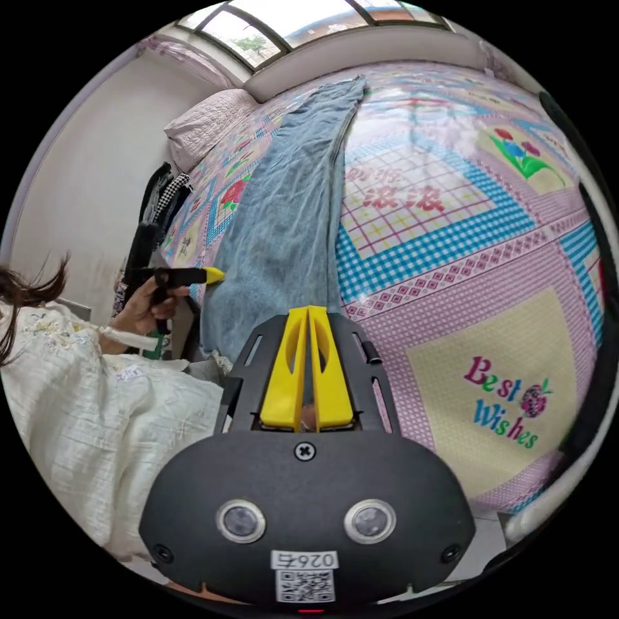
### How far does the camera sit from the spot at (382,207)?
~0.182m

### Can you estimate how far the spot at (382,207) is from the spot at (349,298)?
~0.118m

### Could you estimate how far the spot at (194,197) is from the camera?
~0.679m

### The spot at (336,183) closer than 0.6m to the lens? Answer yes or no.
yes

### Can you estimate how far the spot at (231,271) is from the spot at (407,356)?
~0.281m

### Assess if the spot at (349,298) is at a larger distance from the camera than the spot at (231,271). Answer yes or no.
no

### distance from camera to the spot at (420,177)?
~0.164m

